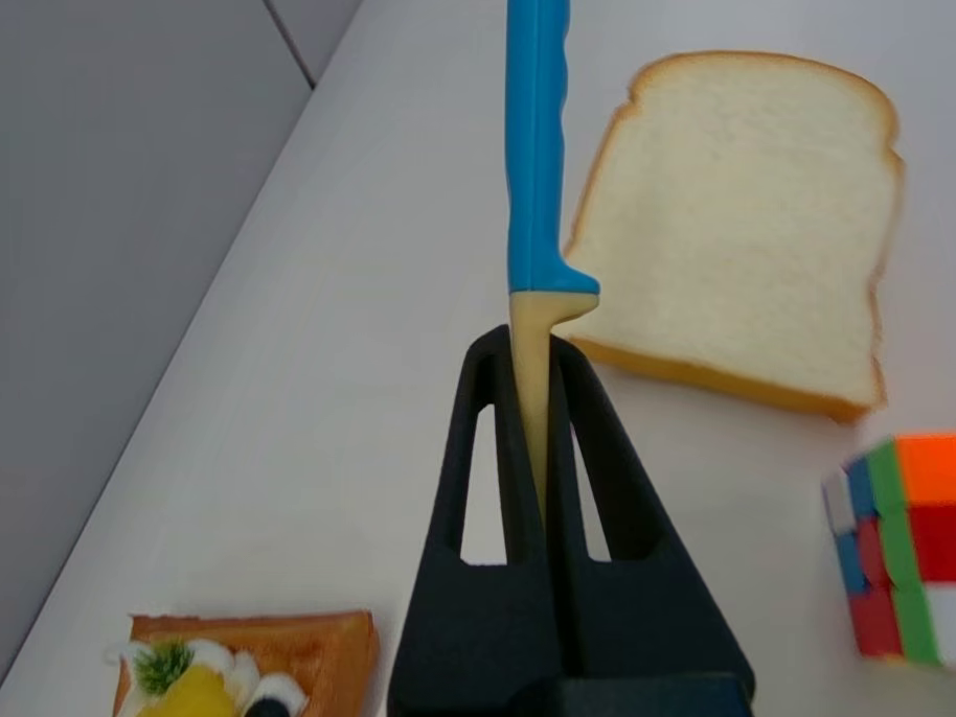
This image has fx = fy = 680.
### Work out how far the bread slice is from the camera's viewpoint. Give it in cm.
23.2

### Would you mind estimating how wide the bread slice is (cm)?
10.2

